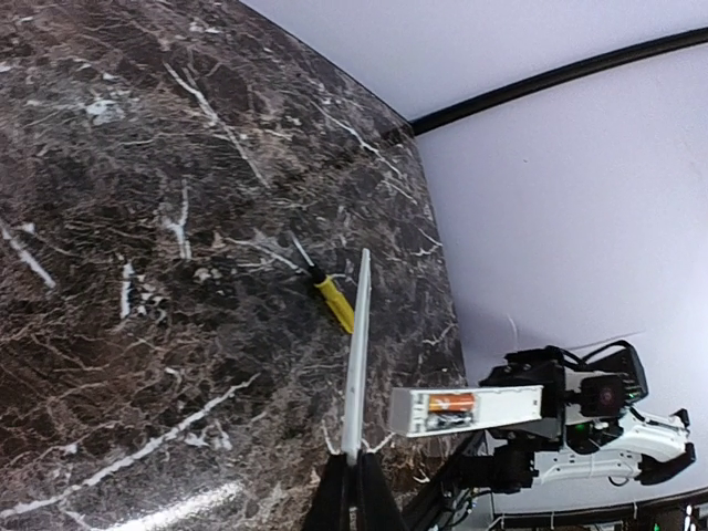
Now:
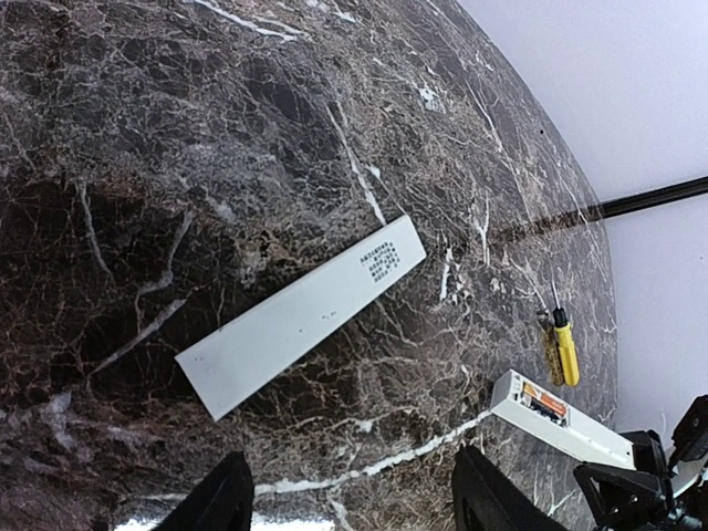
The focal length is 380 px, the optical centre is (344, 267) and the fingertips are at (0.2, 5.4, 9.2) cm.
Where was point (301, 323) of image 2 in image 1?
out of view
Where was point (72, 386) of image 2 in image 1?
out of view
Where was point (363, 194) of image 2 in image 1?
[17, 256]
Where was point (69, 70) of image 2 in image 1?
out of view
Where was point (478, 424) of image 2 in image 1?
[208, 413]
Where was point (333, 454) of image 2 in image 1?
[49, 476]
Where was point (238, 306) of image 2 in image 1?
out of view
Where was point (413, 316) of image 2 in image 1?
[91, 345]
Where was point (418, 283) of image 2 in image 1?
[91, 313]
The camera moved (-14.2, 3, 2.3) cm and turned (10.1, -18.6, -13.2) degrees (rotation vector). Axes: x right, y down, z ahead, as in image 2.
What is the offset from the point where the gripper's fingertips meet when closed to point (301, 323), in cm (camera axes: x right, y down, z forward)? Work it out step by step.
Same point in image 1: out of view, so can't triangulate
Estimated depth ≈ 15.8 cm
Right of the camera = (x - centre x) · depth / focal length = (301 - 344) · 15.8 / 380 = -1.8 cm
Down from the camera = (y - centre y) · depth / focal length = (323 - 267) · 15.8 / 380 = 2.3 cm
Offset = (right, down, depth) - fingertips = (-1.8, 2.3, 15.8) - (0.2, 5.4, 9.2) = (-2.0, -3.1, 6.6) cm
Between the fingers? no
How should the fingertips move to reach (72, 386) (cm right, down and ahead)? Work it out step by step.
Same point in image 1: out of view, so can't triangulate
Estimated depth ≈ 9.9 cm
Right of the camera ≈ -9.0 cm
Down from the camera ≈ 4.0 cm
Offset = (right, down, depth) - fingertips = (-9.0, 4.0, 9.9) - (0.2, 5.4, 9.2) = (-9.2, -1.4, 0.7) cm
Between the fingers? no
